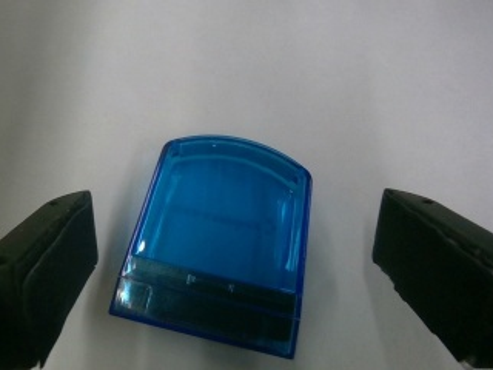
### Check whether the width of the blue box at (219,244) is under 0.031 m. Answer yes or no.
no

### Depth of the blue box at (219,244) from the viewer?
9.9 cm

